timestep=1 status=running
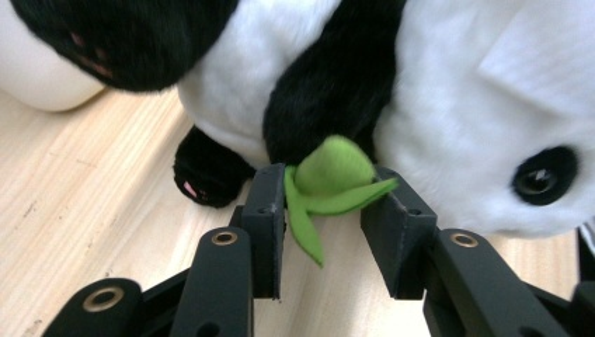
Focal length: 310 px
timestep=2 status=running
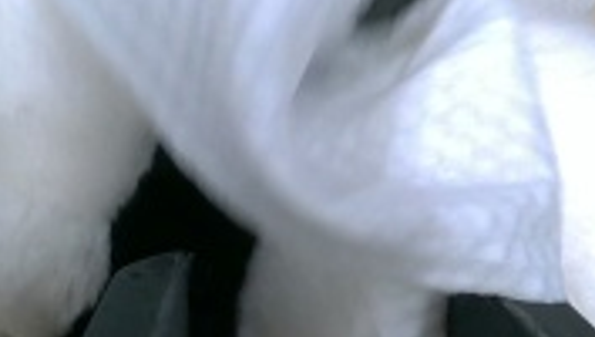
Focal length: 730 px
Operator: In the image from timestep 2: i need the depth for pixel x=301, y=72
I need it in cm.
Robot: Pixel x=301, y=72 is at a depth of 9.8cm.
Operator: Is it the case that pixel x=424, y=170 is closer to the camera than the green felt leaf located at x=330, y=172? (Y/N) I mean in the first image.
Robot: N
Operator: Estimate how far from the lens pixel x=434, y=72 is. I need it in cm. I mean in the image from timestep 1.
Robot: The depth of pixel x=434, y=72 is 10.1cm.
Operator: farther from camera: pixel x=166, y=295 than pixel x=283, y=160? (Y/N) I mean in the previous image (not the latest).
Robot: N
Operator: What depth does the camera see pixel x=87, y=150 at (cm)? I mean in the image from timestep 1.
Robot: Pixel x=87, y=150 lies at roughly 23.2cm from the camera.
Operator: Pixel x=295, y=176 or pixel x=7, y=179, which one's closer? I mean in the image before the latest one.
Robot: Between pixel x=7, y=179 and pixel x=295, y=176, the one more in the foreground is pixel x=295, y=176.
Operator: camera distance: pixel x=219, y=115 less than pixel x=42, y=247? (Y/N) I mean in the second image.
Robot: Y
